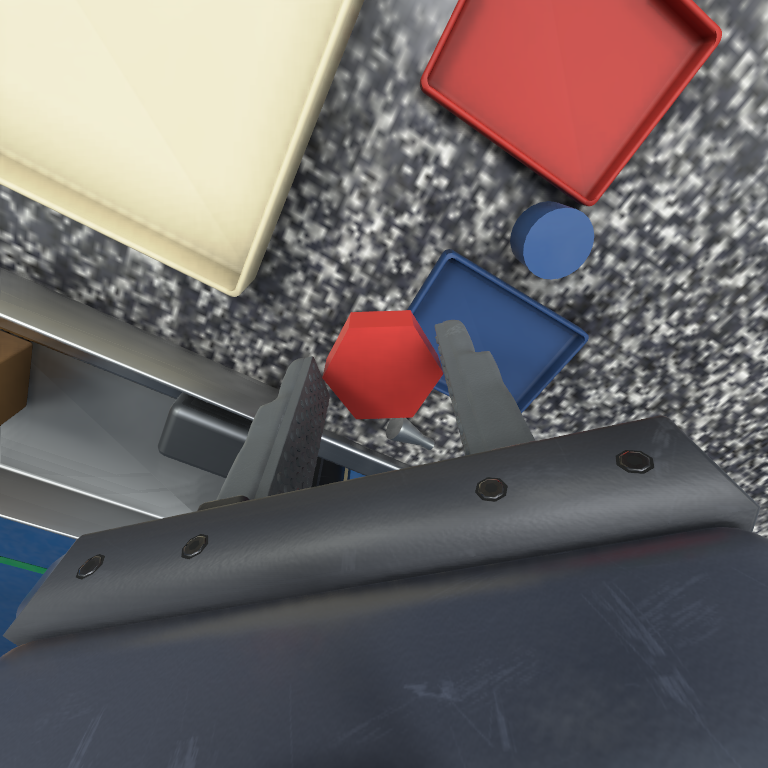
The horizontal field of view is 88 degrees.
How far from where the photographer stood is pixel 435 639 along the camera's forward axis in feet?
0.144

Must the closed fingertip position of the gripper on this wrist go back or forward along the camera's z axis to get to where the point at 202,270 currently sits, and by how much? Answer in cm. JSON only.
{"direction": "forward", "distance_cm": 8.2}

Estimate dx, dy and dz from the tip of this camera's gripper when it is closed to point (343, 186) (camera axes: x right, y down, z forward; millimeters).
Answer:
(-23, -110, 81)

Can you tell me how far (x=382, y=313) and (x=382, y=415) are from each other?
0.042 meters

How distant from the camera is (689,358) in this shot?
299 millimetres

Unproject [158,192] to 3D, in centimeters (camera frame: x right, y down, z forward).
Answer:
(-13.5, -11.5, 23.6)

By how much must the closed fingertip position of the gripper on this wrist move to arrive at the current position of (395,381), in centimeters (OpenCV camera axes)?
(0.6, 0.8, 0.2)

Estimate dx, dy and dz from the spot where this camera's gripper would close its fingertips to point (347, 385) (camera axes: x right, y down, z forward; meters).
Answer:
(-0.013, 0.009, 0.002)

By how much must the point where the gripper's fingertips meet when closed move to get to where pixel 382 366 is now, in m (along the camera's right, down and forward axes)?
(0.001, 0.002, -0.002)

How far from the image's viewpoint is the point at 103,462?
34.9 cm

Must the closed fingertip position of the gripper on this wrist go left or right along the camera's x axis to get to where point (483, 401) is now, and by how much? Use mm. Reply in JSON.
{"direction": "right", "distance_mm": 27}

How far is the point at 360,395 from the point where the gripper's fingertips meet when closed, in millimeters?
16

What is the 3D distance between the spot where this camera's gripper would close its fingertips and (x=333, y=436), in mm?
188

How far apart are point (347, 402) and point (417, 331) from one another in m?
0.042

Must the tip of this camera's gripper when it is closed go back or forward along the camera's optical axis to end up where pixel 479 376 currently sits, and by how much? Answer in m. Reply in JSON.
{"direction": "back", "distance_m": 0.047}

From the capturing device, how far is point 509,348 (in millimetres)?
291

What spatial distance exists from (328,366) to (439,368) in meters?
0.043

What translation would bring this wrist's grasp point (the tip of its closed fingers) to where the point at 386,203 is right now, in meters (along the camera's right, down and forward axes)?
(0.003, -0.102, 0.086)

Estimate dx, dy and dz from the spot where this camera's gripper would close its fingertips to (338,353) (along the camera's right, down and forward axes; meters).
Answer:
(-0.016, -0.003, -0.005)

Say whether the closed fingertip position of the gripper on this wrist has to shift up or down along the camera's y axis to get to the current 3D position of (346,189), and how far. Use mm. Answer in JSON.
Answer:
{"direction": "up", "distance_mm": 109}
